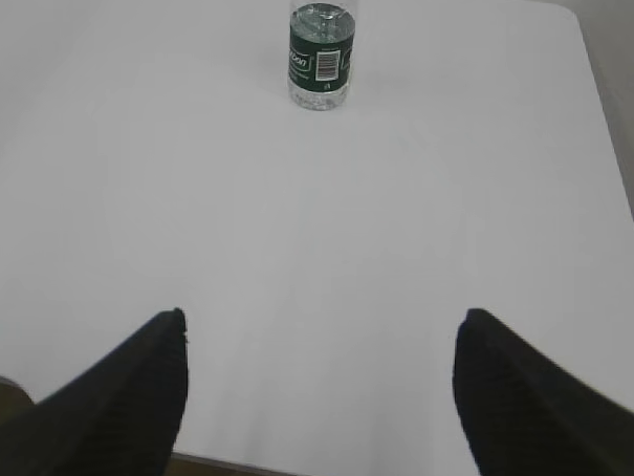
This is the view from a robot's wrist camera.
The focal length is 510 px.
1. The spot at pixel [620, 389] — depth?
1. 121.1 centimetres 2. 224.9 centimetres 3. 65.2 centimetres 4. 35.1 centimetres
4
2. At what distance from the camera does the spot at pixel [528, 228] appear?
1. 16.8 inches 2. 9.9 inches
1
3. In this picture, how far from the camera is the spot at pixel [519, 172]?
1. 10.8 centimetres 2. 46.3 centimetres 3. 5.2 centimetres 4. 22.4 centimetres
2
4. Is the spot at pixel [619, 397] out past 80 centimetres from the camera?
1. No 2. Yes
1
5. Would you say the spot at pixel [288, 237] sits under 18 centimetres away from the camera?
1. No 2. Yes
1
